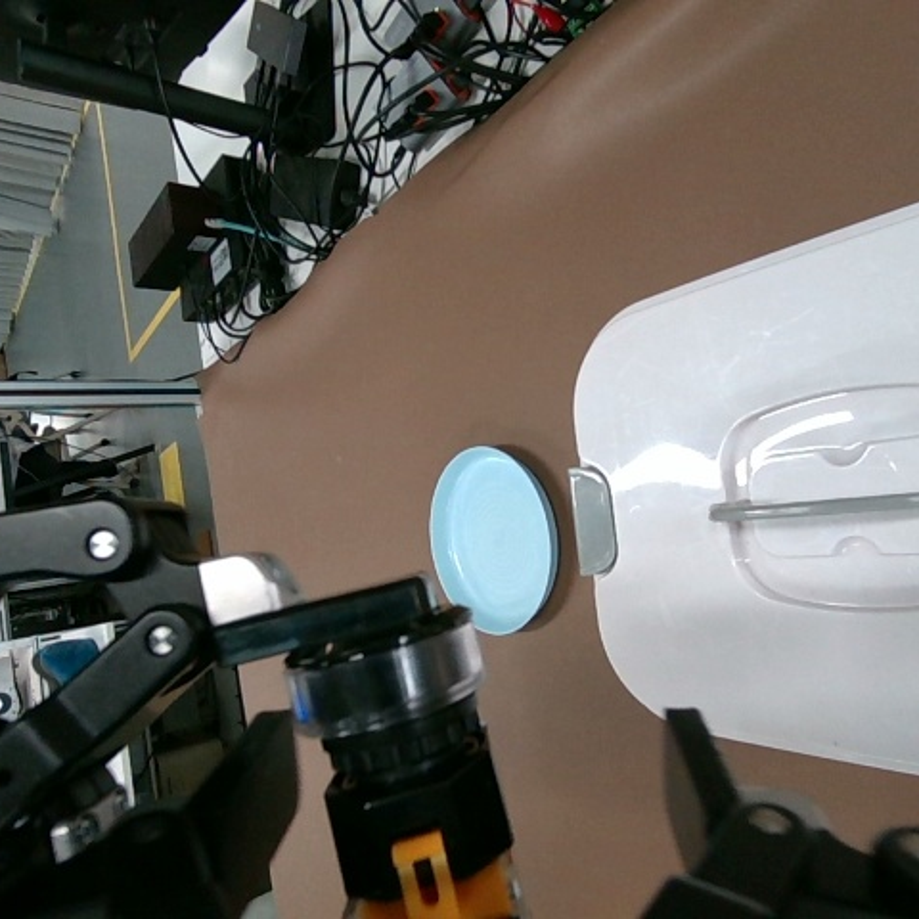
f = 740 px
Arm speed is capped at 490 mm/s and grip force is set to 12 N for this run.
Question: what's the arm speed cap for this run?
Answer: 490 mm/s

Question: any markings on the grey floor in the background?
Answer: Yes, there are yellow lines on it.

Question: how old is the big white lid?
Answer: Can't tell its age from the photo.

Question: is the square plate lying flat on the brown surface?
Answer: The plate on the brown surface is round, not square, and it's lying flat.

Question: The distance from the gripper fingertips to the spot at pixel x=416, y=872 is what? No need to be exact.
Answer: approximately 49 millimetres

